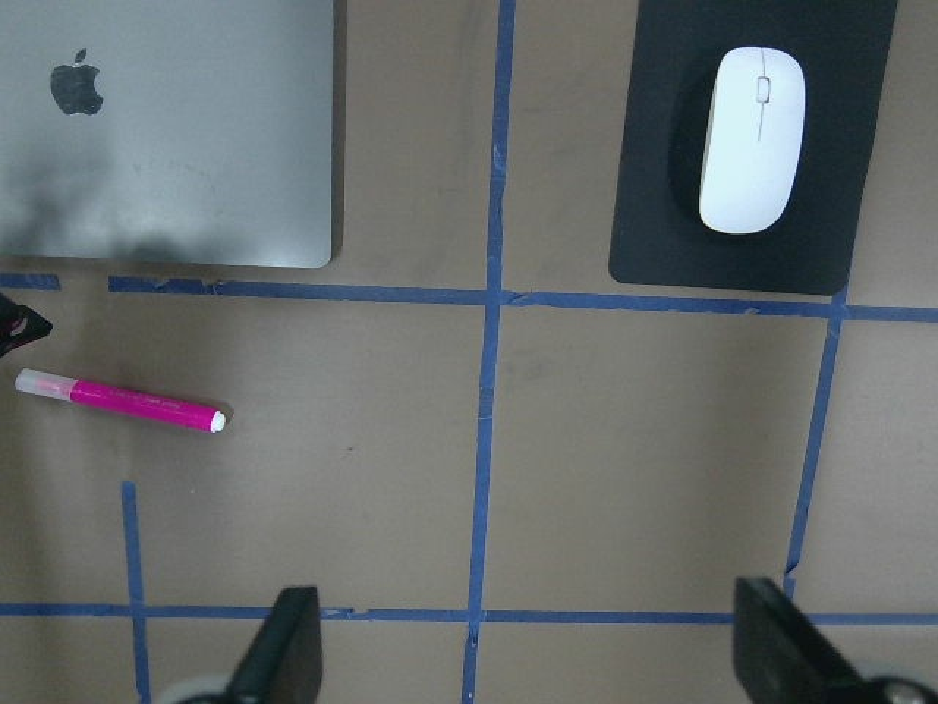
**Question:** Guess the length of the mouse.
**Answer:** roughly 11.1 centimetres

**Question:** need width of the mouse
**Answer:** roughly 6.0 centimetres

**Question:** Depth to the mouse, please.
**Answer:** roughly 40.8 centimetres

